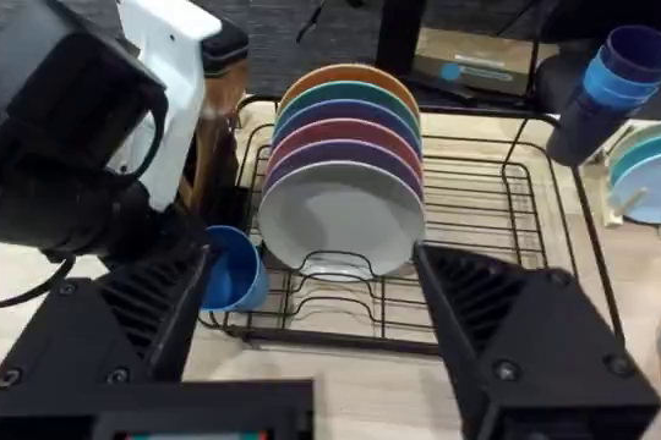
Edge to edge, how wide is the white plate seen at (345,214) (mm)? 172 millimeters
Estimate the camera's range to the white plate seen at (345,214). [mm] 480 millimeters
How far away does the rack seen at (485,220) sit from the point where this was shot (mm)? 582 millimeters
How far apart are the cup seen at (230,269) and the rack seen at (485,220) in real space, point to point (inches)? 13.3 inches
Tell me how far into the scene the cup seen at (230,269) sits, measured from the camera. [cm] 45.6 centimeters
